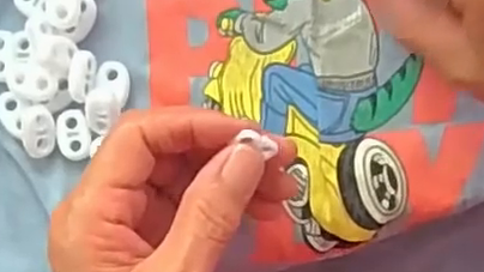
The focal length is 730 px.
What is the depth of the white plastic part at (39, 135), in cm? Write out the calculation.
Endpoints: (36, 105), (37, 159)
Actual size: about 2.4 cm
Size in pixels = sqrt((37 - 36)^2 + (159 - 105)^2) = 54 px
Distance = focal length * actual size / size in pixels = 730 * 2.4 / 54 = 32.4 cm
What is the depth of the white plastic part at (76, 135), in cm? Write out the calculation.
Endpoints: (73, 108), (74, 162)
Actual size: about 2.4 cm
Size in pixels = sqrt((74 - 73)^2 + (162 - 108)^2) = 54 px
Distance = focal length * actual size / size in pixels = 730 * 2.4 / 54 = 32.4 cm
